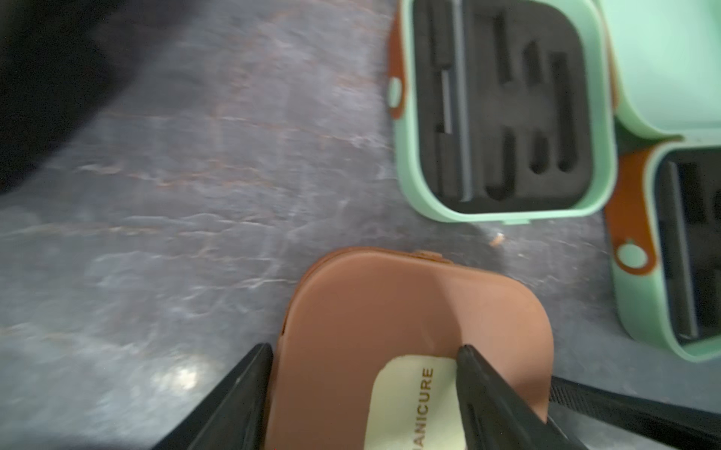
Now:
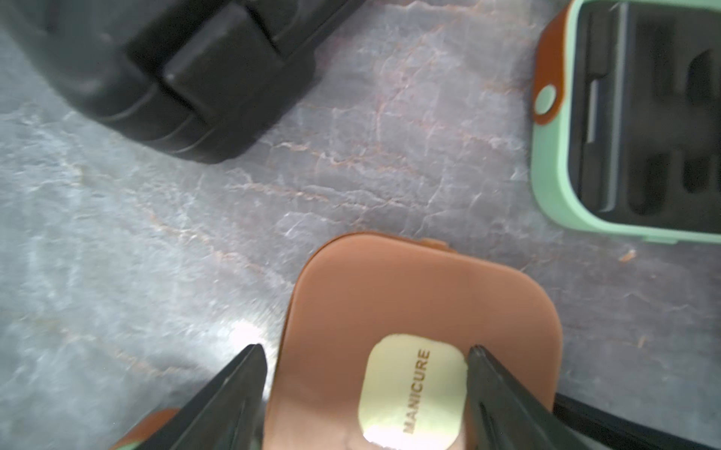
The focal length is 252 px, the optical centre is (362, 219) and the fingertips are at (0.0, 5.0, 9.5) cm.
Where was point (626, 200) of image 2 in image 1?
[483, 187]
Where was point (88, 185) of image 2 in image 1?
out of view
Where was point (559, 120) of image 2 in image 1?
[407, 115]
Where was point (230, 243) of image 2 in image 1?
[13, 312]
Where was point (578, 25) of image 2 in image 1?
[414, 15]
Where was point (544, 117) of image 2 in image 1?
[397, 112]
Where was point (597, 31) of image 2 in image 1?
[438, 20]
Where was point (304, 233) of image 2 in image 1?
[130, 278]
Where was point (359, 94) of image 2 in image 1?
[187, 97]
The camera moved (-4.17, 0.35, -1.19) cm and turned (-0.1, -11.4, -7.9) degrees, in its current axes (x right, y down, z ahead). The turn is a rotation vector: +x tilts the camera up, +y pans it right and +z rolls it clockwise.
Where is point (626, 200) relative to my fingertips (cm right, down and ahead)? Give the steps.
In image 1: (483, 187)
Lens distortion: small
Without the rotation = (483, 187) rotated by (0.1, 11.4, 7.9) degrees = (556, 205)
Parallax in x = 556 - 626 = -70 px
Pixels from centre = 556 - 362 = 194 px
Depth = (focal length × move right - pixels from centre × move ahead) / parallax = (252 × (-4.17) - 194 × (-1.19)) / (-70) = (-1050.84 - (-230.86)) / (-70) = -819.98 / (-70) = 11.7 cm
Right of the camera = (x - centre x) × depth / focal length = (626 - 362) × 11.7 / 252 = 12.3 cm
Down from the camera = (y - centre y) × depth / focal length = (200 - 219) × 11.7 / 252 = -0.9 cm
Offset = (right, down, depth) - fingertips = (12.3, -0.9, 11.7) - (0.0, 5.0, 9.5) = (12.3, -5.9, 2.2) cm
If I closed now, would that point be between the fingertips? no
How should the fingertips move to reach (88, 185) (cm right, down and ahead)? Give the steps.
In image 1: out of view, so can't triangulate
Depth by eye ≈ 12.4 cm
Right of the camera ≈ -13.6 cm
Down from the camera ≈ -1.5 cm
Offset = (right, down, depth) - fingertips = (-13.6, -1.5, 12.4) - (0.0, 5.0, 9.5) = (-13.6, -6.5, 2.9) cm
If I closed now, would that point be between the fingertips? no
